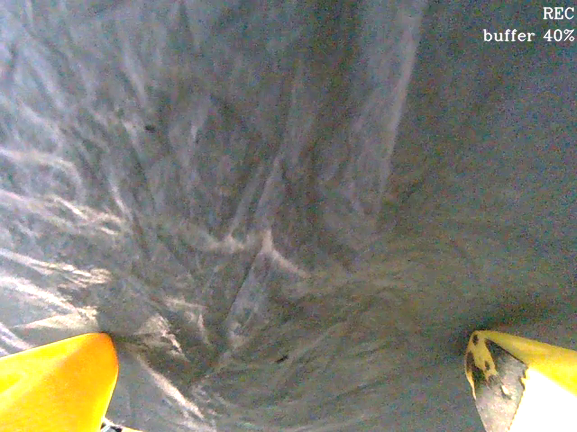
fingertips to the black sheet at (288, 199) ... 1.7 inches.
